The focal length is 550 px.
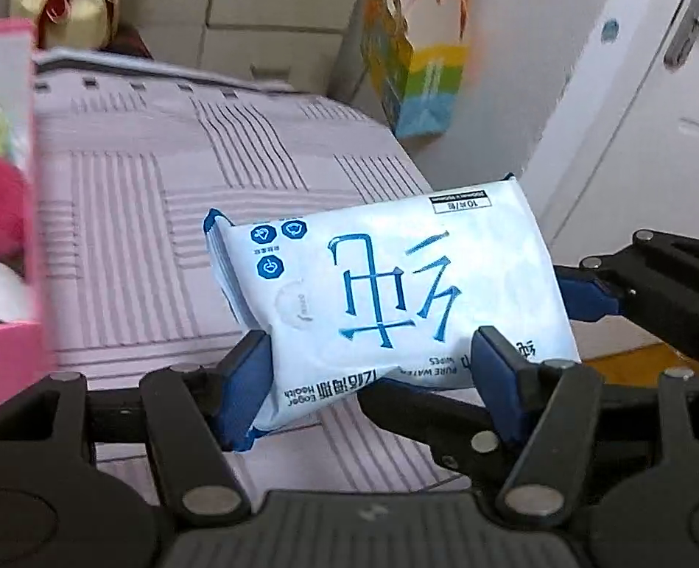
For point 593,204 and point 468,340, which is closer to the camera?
point 468,340

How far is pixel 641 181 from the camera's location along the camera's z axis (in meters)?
0.90

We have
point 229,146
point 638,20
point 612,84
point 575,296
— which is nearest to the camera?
point 575,296

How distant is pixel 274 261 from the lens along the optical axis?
16.4 cm

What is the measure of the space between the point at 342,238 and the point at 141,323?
0.21m

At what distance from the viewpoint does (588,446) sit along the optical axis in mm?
72

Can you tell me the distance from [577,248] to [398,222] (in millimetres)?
912

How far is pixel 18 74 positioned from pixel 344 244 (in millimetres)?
347

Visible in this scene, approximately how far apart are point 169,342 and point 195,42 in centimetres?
94.6

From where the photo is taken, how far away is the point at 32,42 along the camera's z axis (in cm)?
33.9

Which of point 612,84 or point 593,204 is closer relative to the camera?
point 612,84

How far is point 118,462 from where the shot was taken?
26.3cm

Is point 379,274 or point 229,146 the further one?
point 229,146

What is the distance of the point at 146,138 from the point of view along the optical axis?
0.46 meters

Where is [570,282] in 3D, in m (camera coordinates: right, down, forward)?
(0.078, 0.001, 0.185)

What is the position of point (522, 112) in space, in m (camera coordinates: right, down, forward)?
(0.263, -0.256, 0.777)

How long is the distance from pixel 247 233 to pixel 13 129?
34.0 cm

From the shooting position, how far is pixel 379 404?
15.4 centimetres

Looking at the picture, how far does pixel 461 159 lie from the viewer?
36.33 inches

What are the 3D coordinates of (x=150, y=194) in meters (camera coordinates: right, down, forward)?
(-0.159, -0.069, 0.416)

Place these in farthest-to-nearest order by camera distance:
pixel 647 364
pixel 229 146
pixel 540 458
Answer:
pixel 647 364 > pixel 229 146 > pixel 540 458

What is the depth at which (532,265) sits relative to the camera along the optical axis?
176 millimetres

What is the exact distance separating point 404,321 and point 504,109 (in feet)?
2.44
